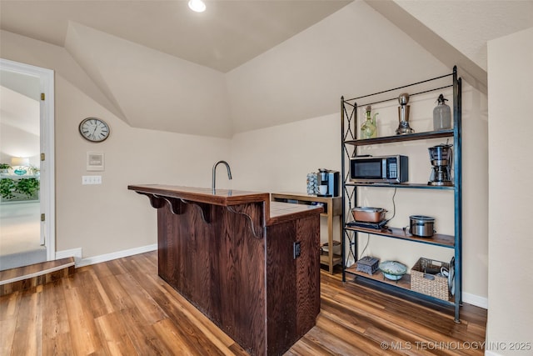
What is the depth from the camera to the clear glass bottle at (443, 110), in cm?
205.7
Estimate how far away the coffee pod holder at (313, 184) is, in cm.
305.9
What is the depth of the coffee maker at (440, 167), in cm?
203.1
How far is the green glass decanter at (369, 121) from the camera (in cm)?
250.2
